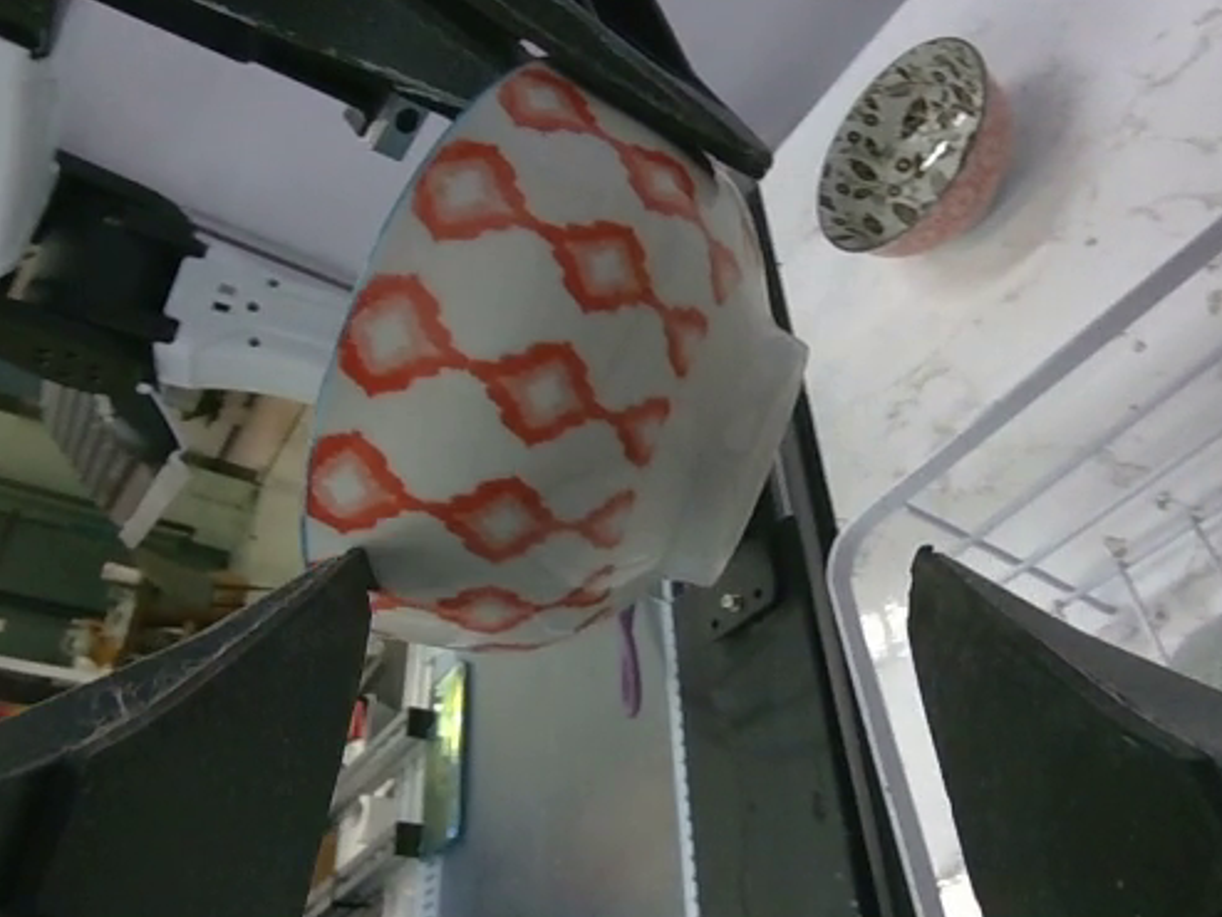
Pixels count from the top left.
Is the brown-patterned bowl @ (920,152) less than 8.9 centimeters in width?
1) Yes 2) No

2

For the brown-patterned bowl @ (920,152) to end up horizontally centred in the image, which way sideways does it need to move?
1) right 2) left

2

